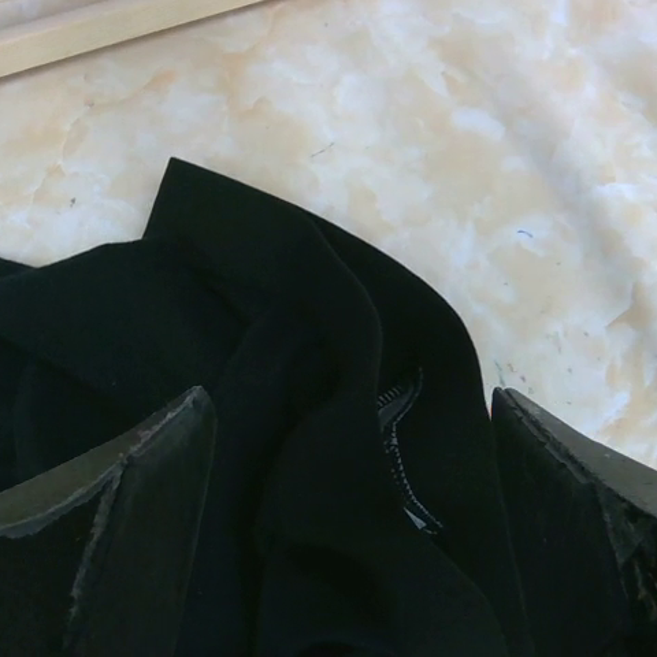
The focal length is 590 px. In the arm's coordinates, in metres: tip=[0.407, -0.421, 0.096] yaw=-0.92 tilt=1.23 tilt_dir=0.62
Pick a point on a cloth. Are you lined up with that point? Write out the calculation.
Cloth: pixel (251, 307)
Going straight down, the gripper lands at: (340, 434)
Gap right in the image ≈ -0.031 m
Gap up in the image ≈ 0.044 m
Image right, in the arm's axes = (cos(yaw), sin(yaw)) = (cos(-0.92), sin(-0.92)) = (0.606, -0.796)
Image up, in the arm's axes = (-sin(yaw), cos(yaw)) = (0.796, 0.606)
Move = gap right × image right + gap up × image up = -0.031 × (0.606, -0.796) + 0.044 × (0.796, 0.606) = (0.016, 0.051) m
Goal = tip + move = (0.407, -0.421) + (0.016, 0.051) = (0.423, -0.370) m
Length of the move = √(0.016² + 0.051²) = 0.053 m
Lined up (within 0.02 m)? 0.053 ≥ 0.02, so no
